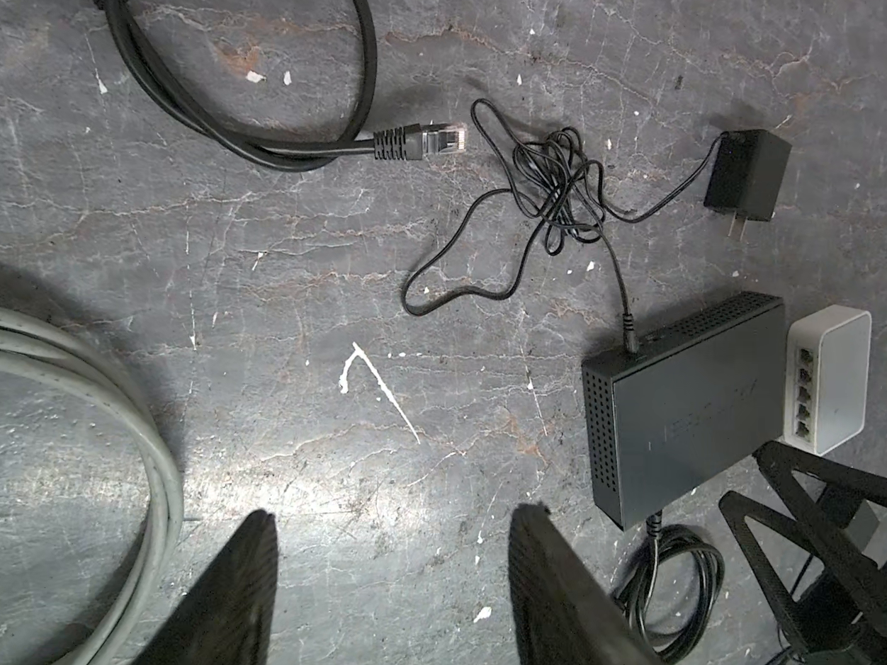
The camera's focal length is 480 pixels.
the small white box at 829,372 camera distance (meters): 0.375
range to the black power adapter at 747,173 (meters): 0.300
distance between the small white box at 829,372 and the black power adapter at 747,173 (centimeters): 19.5
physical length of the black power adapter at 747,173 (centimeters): 7.3
